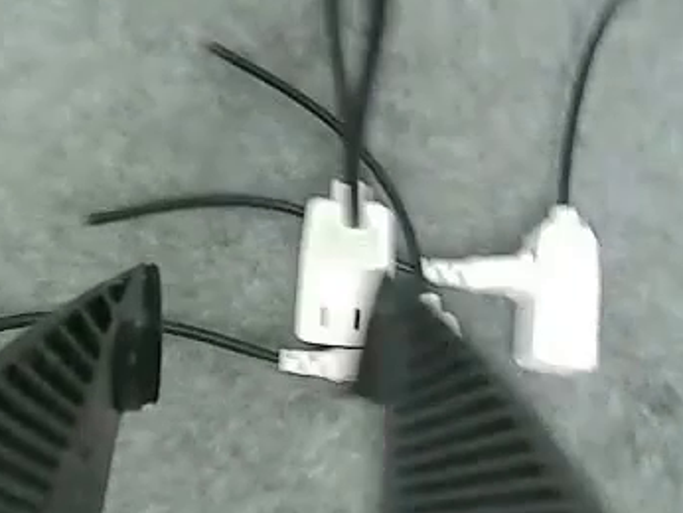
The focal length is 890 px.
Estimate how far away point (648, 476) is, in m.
0.317
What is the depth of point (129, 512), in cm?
29.6
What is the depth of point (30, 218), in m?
0.315
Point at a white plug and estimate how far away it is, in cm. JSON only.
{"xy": [346, 259], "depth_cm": 30.2}
